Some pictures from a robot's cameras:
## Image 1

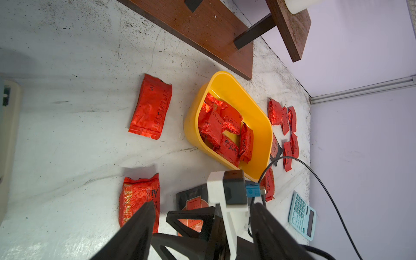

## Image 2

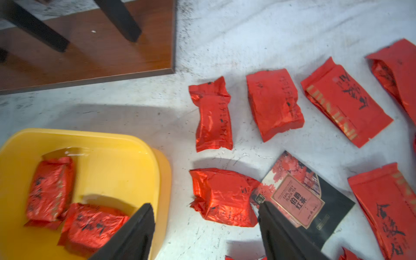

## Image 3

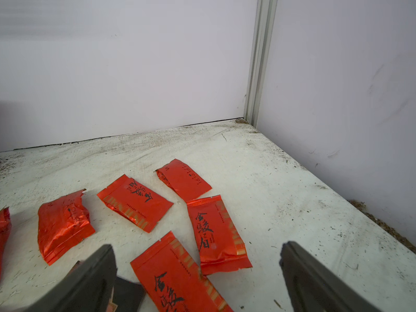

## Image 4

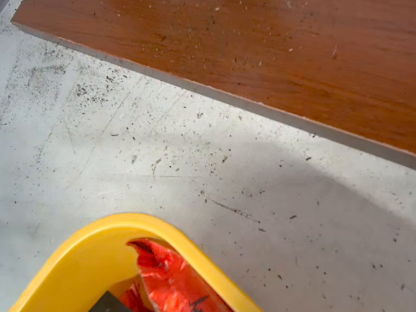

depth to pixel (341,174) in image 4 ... 177 millimetres
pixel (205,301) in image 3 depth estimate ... 167 millimetres
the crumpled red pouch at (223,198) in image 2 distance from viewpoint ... 180 millimetres
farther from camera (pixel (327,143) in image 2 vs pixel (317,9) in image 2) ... Pixel (317,9) in image 2
